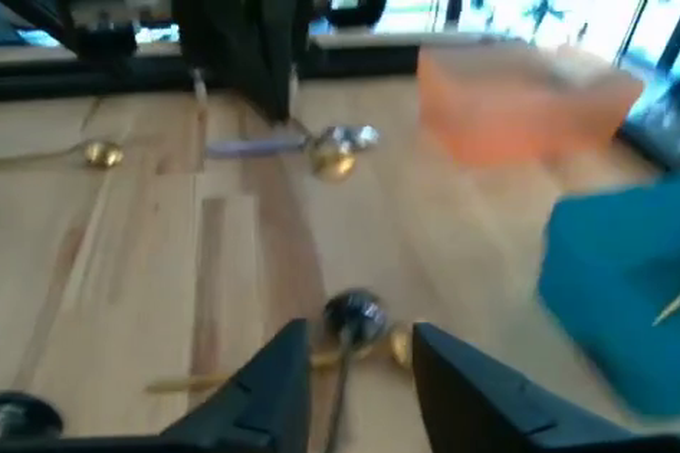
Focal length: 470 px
(1) Depth reading at the orange bin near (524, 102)? Answer in inches.
Solution: 16.2
(2) Is the orange bin on the gripper's right or left side?
Solution: right
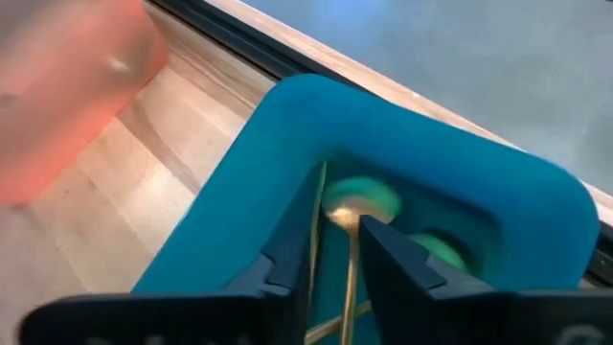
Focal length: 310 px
(3) Depth reading at the teal bin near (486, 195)? Answer in inches.
Solution: 5.2
(4) Is the teal bin on the gripper's right or left side?
Solution: right
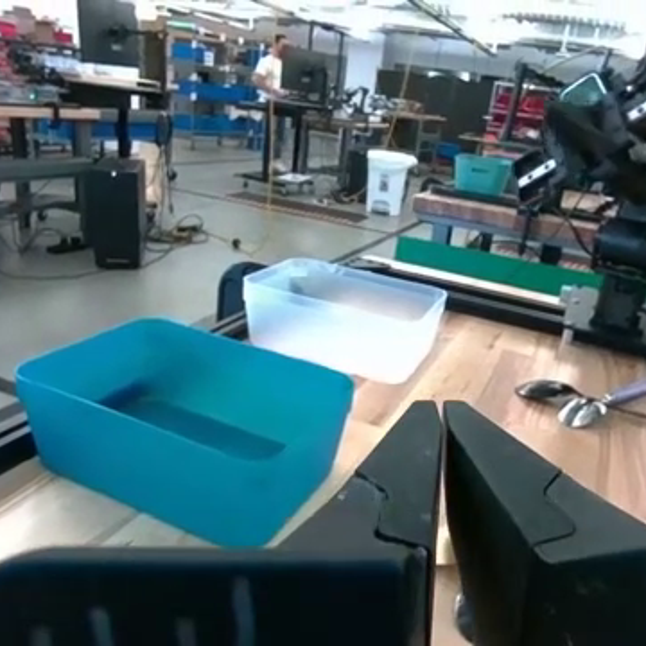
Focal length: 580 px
(5) Depth reading at the blue bin near (140, 440)? Answer in inches.
Solution: 12.7
(6) Is the blue bin near (140, 440) on the gripper's right or left side?
Solution: left
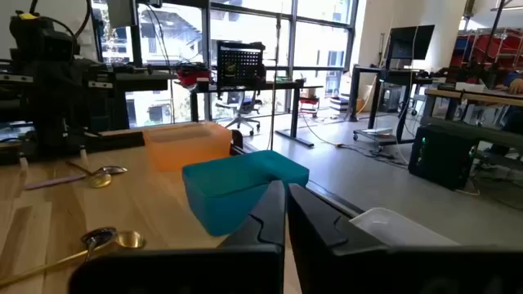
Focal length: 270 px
(7) Depth reading at the spoon near (127, 240)? Answer in inches.
Solution: 13.6
(8) Is the spoon near (127, 240) on the gripper's right or left side?
Solution: left
